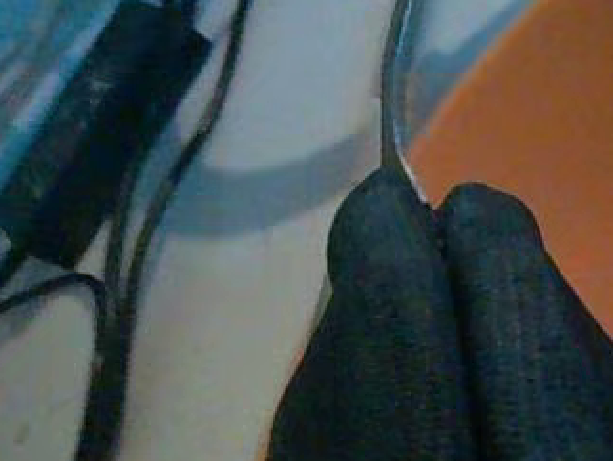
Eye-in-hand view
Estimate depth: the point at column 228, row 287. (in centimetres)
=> 29.7 cm
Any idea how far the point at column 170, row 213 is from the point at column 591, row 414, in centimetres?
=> 29.2 cm
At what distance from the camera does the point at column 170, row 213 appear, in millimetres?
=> 341 mm
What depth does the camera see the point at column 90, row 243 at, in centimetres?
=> 36.7 cm
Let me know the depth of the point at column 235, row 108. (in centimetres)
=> 34.2 cm
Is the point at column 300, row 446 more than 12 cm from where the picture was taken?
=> no
